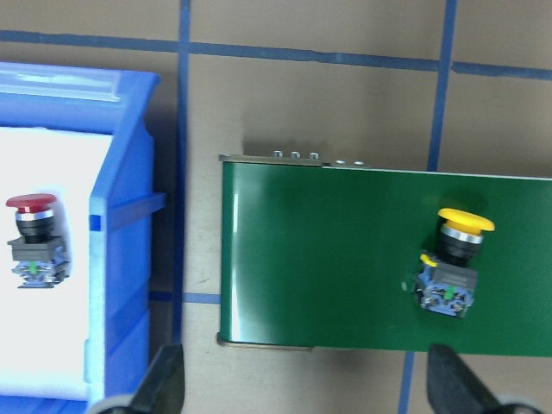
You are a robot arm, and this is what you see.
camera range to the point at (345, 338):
0.336 m
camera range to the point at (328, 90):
0.375 m
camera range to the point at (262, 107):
0.377 m
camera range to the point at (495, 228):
0.324 m
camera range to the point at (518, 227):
0.324 m
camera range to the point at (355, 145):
0.382 m
